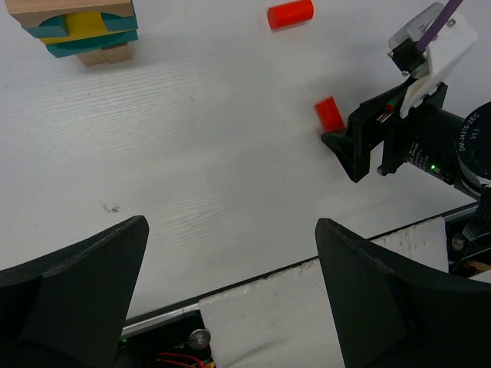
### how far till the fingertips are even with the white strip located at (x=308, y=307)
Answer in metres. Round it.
0.06 m

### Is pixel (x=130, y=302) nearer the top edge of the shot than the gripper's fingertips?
no

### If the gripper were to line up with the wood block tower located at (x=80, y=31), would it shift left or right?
left

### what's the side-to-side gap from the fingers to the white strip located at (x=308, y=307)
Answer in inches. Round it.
right 4 in

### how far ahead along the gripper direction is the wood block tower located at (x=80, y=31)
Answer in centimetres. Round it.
17 cm

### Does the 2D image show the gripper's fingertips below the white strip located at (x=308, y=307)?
no

